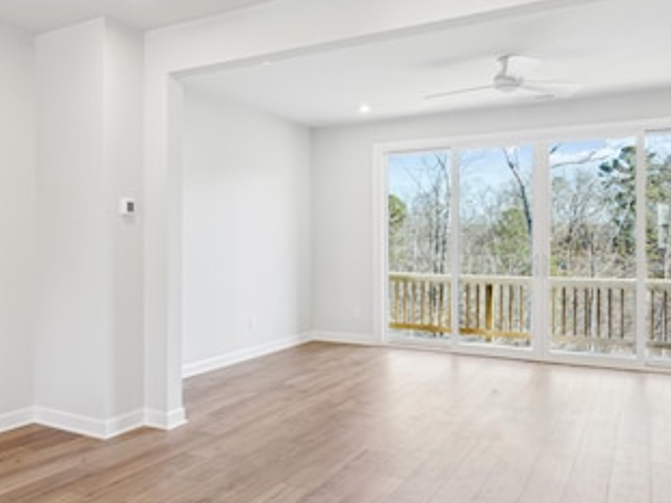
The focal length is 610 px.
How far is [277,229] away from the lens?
7108 mm

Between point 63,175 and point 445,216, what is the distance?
15.3 feet

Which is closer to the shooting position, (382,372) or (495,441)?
(495,441)

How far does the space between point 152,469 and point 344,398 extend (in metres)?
2.03

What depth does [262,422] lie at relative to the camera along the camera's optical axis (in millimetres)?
4213

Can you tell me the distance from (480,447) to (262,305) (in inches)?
133

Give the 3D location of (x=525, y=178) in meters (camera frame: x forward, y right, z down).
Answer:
(7.04, 1.91, -0.78)

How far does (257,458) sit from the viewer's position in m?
3.48

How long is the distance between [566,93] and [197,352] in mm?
4134

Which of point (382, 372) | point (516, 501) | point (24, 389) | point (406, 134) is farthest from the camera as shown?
point (406, 134)

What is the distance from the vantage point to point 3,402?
12.1 feet

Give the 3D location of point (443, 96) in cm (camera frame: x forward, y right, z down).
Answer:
(615, 95, -147)

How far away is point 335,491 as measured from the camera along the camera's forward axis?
3.09 m

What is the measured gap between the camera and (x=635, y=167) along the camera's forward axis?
667 centimetres

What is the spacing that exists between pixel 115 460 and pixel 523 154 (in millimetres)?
5366

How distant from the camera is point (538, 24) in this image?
4.34 meters

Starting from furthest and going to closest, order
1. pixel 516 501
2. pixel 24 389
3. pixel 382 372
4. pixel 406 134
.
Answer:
1. pixel 406 134
2. pixel 382 372
3. pixel 24 389
4. pixel 516 501

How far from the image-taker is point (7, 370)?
370cm

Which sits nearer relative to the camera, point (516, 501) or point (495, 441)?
point (516, 501)

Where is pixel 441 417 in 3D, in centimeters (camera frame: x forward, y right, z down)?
(454, 69, 116)

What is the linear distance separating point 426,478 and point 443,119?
474cm

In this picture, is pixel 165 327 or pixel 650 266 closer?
pixel 165 327

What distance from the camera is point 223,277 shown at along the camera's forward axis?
6.10 m
